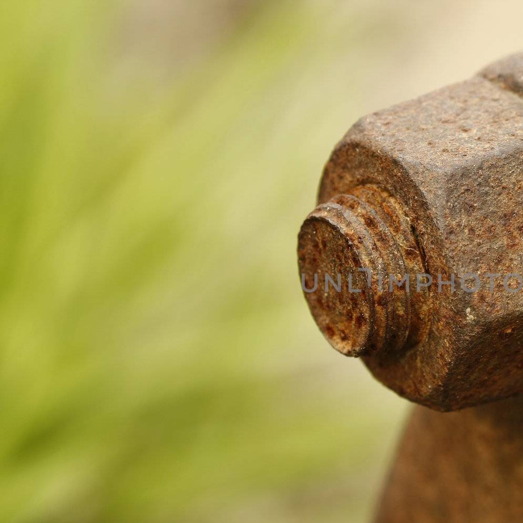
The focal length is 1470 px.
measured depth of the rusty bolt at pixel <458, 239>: 6 inches
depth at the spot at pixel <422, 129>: 6 inches
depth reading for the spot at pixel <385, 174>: 6 inches
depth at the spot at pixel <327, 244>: 6 inches
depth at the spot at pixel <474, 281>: 6 inches
